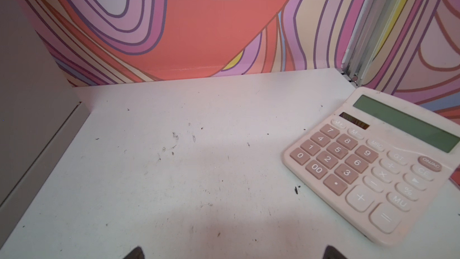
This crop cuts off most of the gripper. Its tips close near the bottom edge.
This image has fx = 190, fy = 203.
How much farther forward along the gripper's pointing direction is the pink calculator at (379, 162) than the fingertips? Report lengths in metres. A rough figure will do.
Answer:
0.10 metres
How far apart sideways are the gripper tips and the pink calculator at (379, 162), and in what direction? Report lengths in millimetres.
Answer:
Right 153 millimetres
